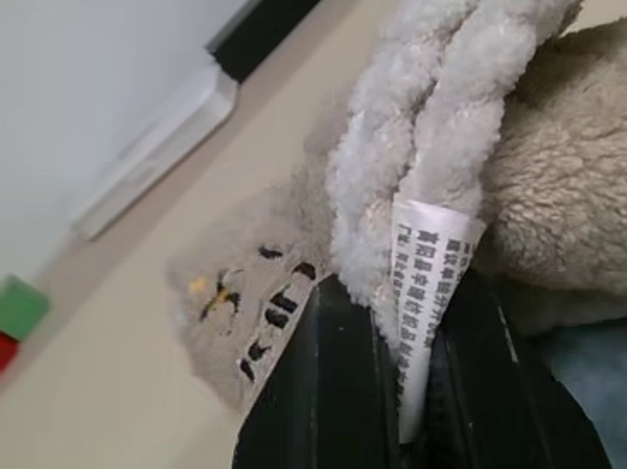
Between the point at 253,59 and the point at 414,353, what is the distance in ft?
1.837

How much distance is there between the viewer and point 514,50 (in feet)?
0.234

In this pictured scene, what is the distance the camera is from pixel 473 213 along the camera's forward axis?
7.2 centimetres

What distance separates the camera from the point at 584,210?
0.079 meters

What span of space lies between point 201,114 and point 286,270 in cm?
45.5

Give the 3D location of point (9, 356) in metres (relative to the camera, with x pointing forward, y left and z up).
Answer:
(0.586, 0.261, -0.105)

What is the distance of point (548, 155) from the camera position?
81 mm

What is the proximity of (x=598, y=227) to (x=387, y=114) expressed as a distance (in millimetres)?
28

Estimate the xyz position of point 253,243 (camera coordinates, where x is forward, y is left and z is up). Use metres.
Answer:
(0.152, 0.013, -0.002)

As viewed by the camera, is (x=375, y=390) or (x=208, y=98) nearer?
(x=375, y=390)

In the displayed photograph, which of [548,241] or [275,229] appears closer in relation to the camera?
[548,241]

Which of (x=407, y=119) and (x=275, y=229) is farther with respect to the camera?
(x=275, y=229)

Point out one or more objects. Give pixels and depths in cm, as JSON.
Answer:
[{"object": "towel", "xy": [246, 306], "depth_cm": 14.5}]

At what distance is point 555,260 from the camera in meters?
0.082

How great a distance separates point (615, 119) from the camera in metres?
0.081

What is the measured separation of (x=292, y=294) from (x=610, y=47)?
0.072 meters

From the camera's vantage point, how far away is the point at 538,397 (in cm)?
6.5

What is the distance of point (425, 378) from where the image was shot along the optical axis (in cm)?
7.2
